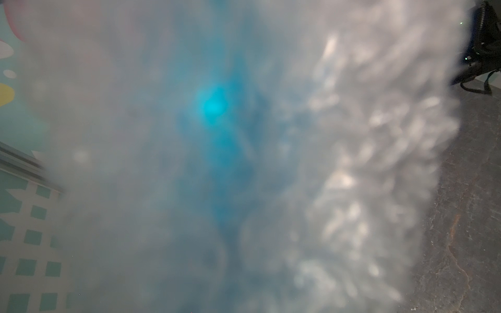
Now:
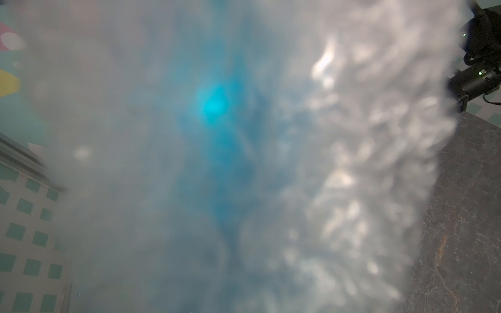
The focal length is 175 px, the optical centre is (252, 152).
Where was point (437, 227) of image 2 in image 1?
[449, 206]
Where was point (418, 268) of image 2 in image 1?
[429, 249]
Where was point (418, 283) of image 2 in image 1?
[429, 263]
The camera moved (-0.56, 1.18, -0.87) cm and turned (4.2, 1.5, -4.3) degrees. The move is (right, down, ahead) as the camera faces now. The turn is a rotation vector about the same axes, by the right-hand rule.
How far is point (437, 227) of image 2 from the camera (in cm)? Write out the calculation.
In image 1: (449, 206)
Lens distortion: small
Without the rotation = (449, 206) rotated by (-4.2, -1.5, 4.3) degrees = (439, 233)
Disparity in y = 233 - 227 = 6 px, too small to triangulate
Depth ≈ 36.0 cm
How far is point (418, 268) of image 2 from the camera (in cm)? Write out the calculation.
In image 1: (429, 249)
Lens distortion: small, but non-square pixels can throw off triangulation
Depth ≈ 32.4 cm
